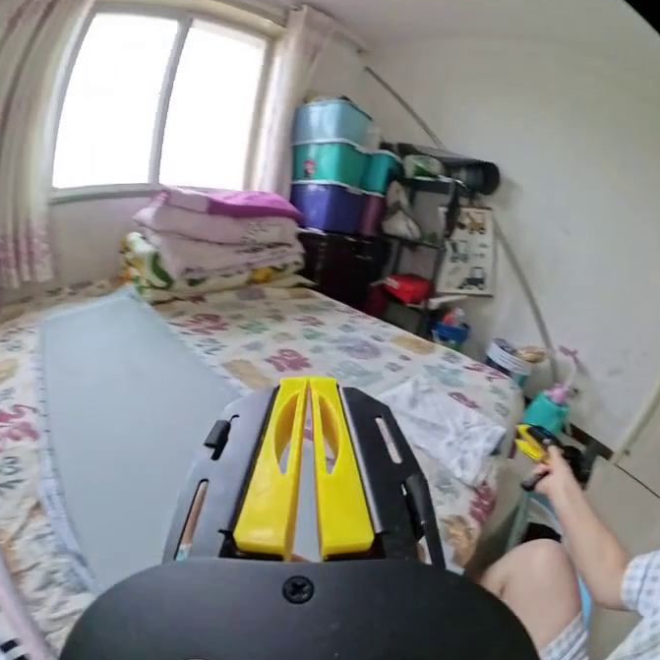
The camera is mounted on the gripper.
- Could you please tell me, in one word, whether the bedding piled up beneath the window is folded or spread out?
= Folded
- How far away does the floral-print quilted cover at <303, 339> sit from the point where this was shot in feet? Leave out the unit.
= 3.6
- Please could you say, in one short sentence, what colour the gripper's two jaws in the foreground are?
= The gripper's two jaws are yellow.
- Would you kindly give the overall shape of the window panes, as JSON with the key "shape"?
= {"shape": "rectangular"}
